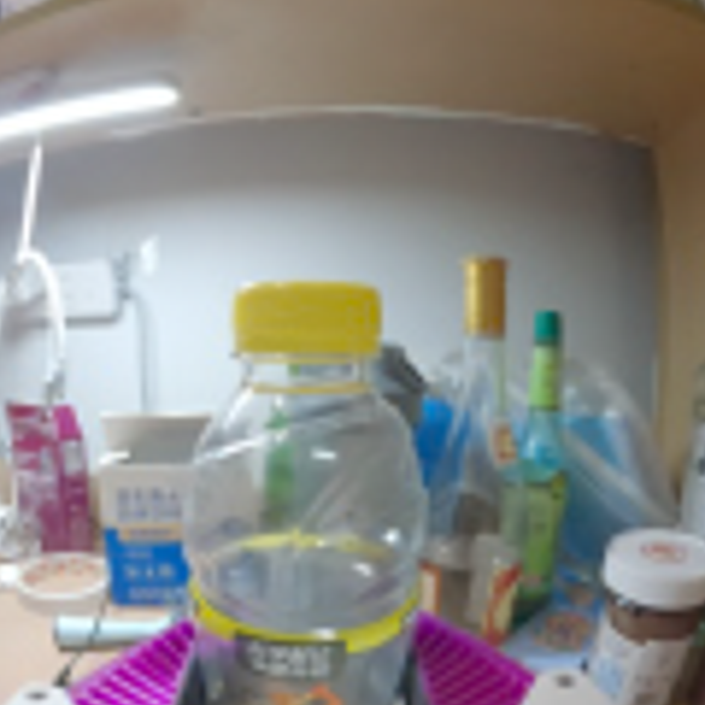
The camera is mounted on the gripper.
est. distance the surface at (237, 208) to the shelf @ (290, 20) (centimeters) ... 34
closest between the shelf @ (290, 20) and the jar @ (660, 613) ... jar
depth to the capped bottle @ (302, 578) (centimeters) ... 9
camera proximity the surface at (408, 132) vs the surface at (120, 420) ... surface at (120, 420)
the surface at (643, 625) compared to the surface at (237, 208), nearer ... surface at (643, 625)
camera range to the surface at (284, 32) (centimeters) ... 33
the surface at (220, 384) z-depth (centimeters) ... 63
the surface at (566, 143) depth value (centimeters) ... 61
